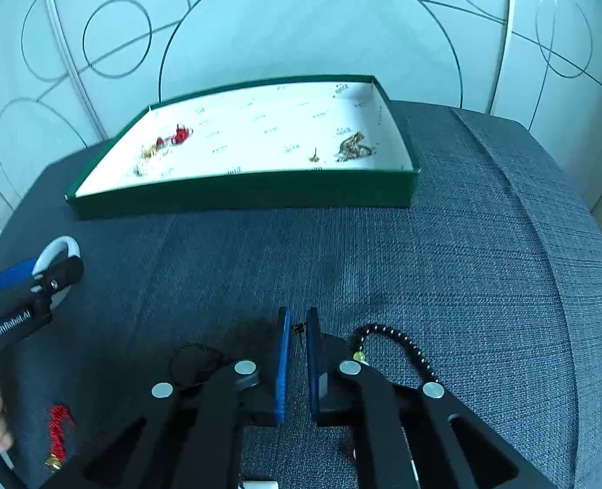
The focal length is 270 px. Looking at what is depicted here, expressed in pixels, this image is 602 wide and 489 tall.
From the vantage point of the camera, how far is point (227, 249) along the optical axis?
17.6 centimetres

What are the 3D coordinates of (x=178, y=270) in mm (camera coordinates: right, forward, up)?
(-85, 170, -17)

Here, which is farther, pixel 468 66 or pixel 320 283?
pixel 468 66

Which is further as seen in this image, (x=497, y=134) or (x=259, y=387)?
(x=497, y=134)

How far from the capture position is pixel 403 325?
0.13 m

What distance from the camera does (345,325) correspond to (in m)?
0.14

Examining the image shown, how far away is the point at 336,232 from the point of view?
178 millimetres

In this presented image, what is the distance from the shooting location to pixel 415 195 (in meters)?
0.19

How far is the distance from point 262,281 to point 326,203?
0.07 m

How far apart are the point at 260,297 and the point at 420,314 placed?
0.09 meters

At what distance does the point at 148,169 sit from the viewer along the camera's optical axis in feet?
0.82

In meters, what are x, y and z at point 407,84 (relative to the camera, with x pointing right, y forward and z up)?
(0.160, 0.325, 0.241)

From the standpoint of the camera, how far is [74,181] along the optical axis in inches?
11.38

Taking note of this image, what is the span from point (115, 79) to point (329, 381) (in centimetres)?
51.7

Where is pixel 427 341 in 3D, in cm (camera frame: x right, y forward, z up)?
(6.9, 12.6, -5.3)

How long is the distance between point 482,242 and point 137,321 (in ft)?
0.81

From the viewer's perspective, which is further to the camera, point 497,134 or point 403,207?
point 497,134

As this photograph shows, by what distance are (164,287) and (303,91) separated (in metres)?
0.28

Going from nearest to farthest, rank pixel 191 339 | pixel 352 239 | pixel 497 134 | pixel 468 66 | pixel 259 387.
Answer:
1. pixel 259 387
2. pixel 191 339
3. pixel 352 239
4. pixel 497 134
5. pixel 468 66

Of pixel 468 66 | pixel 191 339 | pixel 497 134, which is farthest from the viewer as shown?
pixel 468 66

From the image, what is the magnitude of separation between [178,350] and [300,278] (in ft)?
0.28

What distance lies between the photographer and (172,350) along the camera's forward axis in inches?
5.28

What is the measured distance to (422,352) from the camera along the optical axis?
12.3cm
